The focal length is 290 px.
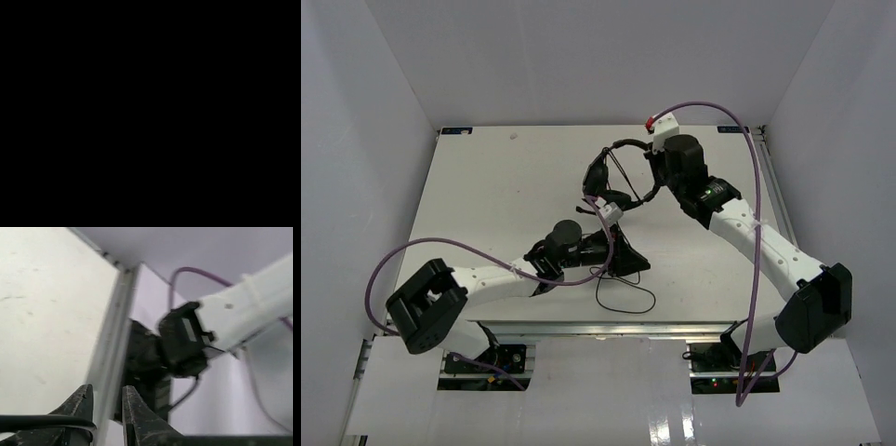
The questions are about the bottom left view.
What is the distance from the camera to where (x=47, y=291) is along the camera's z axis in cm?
41.8

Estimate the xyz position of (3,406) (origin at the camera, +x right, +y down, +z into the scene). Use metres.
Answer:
(-0.150, 0.073, 0.288)

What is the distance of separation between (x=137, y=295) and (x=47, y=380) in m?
0.289

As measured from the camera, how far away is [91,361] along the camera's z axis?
16.18 inches

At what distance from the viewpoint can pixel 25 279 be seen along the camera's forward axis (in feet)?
1.310

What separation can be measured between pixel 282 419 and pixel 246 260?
400mm

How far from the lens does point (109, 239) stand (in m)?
0.623

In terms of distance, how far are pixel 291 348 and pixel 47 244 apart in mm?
589

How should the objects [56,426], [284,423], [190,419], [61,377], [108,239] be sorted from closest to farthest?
[56,426]
[61,377]
[190,419]
[108,239]
[284,423]

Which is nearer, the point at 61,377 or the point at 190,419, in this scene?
the point at 61,377

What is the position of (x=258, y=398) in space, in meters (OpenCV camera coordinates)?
(0.283, 0.160, 0.756)

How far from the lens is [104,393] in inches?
15.78

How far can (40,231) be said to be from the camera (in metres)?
0.474

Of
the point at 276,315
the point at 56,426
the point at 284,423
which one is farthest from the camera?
the point at 284,423

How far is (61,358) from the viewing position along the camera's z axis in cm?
37.6

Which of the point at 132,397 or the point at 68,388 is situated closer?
the point at 132,397

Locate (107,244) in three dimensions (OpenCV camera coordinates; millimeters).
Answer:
(-85, -196, 631)

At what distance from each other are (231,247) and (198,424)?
364 mm

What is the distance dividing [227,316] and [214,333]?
23 millimetres

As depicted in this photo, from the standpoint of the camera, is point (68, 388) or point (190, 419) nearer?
point (68, 388)

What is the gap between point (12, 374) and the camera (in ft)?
1.028

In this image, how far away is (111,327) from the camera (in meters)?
0.493

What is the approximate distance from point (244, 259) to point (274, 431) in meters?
0.423
